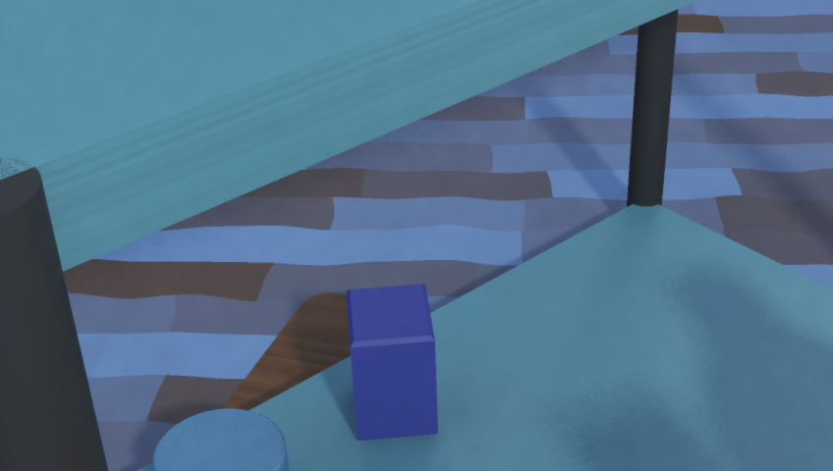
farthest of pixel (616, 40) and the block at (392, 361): Pixel (616, 40).
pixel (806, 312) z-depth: 49 cm.
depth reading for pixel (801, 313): 49 cm.
